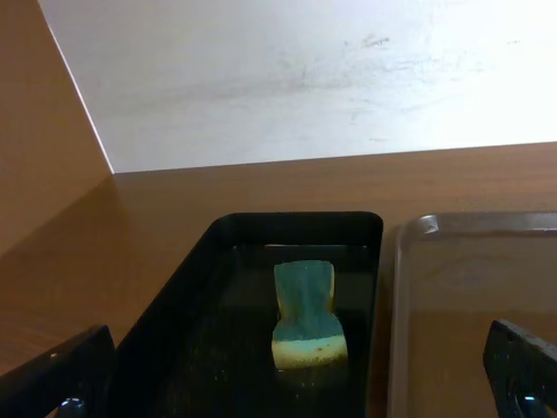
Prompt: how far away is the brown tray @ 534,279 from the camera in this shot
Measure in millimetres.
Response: Roughly 312 mm

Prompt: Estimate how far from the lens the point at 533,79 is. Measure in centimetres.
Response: Roughly 49.7 cm

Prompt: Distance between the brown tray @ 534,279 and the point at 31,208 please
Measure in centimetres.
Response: Roughly 66.8 cm

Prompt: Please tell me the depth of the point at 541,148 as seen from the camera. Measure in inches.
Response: Roughly 20.4 in

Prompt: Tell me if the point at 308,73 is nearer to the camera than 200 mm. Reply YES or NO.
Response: NO

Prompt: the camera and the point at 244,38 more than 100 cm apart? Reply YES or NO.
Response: NO

